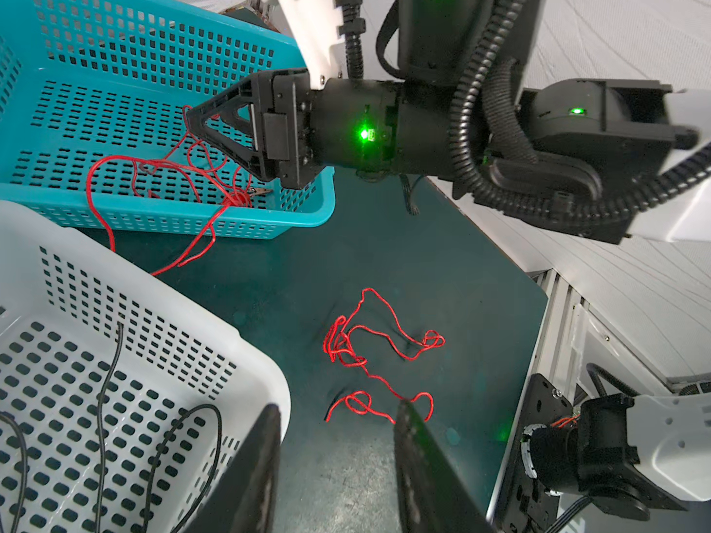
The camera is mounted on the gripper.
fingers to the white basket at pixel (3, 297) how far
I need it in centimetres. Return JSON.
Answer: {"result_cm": 30.4}
